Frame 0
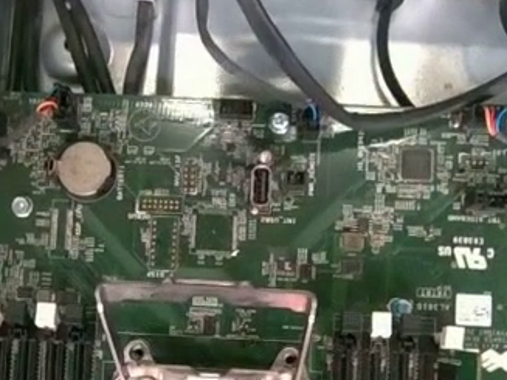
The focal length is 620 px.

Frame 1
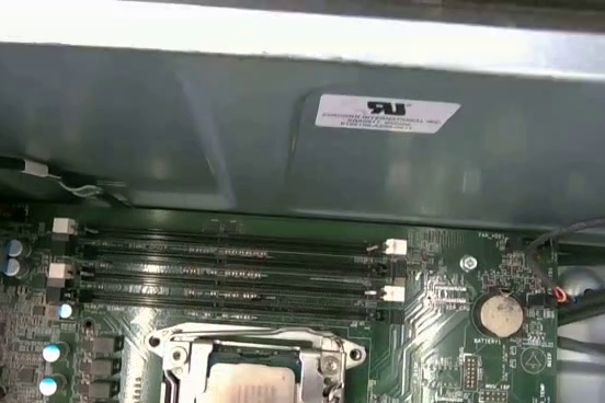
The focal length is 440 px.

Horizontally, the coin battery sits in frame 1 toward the right.
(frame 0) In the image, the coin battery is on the left.
